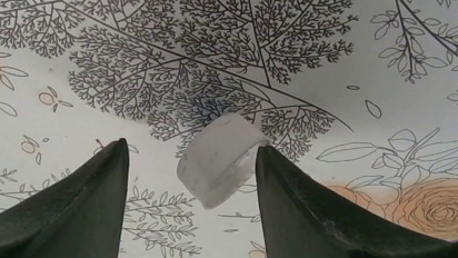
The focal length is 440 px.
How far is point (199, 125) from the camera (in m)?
0.157
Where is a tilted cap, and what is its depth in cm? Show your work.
Location: (220, 159)
Edges: (187, 190), (255, 126)
Size in pixels = √((255 - 187)² + (190 - 126)²) = 93 px
Real size ≈ 3.1 cm
Depth = focal length · real size / size in pixels = 440 · 3.1 / 93 = 14.7 cm
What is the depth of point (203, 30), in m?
0.134
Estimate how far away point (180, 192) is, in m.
0.179
